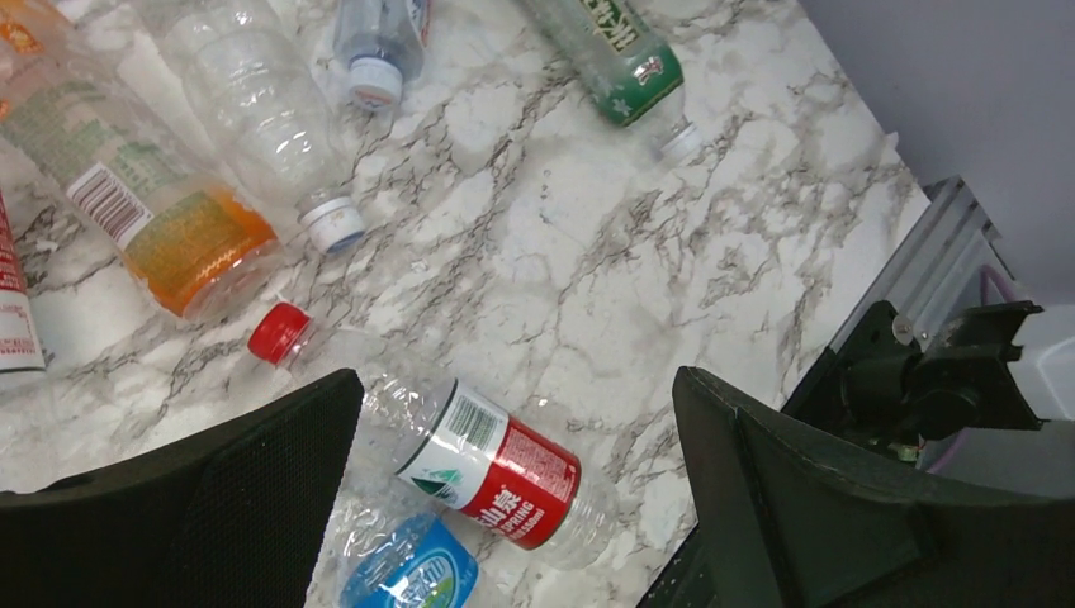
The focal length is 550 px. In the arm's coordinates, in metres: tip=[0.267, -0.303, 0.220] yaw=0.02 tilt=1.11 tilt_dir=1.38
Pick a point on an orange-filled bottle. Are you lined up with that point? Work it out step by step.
Orange-filled bottle: pixel (199, 246)
Where the gripper would land if it went straight down: (394, 402)
Offset right in the image ≈ -0.102 m
Offset up in the image ≈ 0.069 m
Image right, in the arm's axes = (cos(yaw), sin(yaw)) = (cos(0.02), sin(0.02)) = (1.000, 0.020)
Image up, in the arm's axes = (-sin(yaw), cos(yaw)) = (-0.020, 1.000)
Move = offset right × image right + offset up × image up = -0.102 × (1.000, 0.020) + 0.069 × (-0.020, 1.000) = (-0.103, 0.067) m
Goal = tip + move = (0.267, -0.303) + (-0.103, 0.067) = (0.164, -0.236) m
Length of the move = √((-0.103)² + 0.067²) = 0.123 m
Lined up (within 0.02 m)? 0.123 ≥ 0.02, so no
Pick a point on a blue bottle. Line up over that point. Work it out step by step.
Blue bottle: pixel (382, 25)
Where the gripper would land if it went straight down: (394, 402)
Offset right in the image ≈ -0.025 m
Offset up in the image ≈ 0.220 m
Image right, in the arm's axes = (cos(yaw), sin(yaw)) = (cos(0.02), sin(0.02)) = (1.000, 0.020)
Image up, in the arm's axes = (-sin(yaw), cos(yaw)) = (-0.020, 1.000)
Move = offset right × image right + offset up × image up = -0.025 × (1.000, 0.020) + 0.220 × (-0.020, 1.000) = (-0.029, 0.220) m
Goal = tip + move = (0.267, -0.303) + (-0.029, 0.220) = (0.238, -0.083) m
Length of the move = √((-0.029)² + 0.220²) = 0.222 m
Lined up to begin with (within 0.02 m)? 0.222 ≥ 0.02, so no
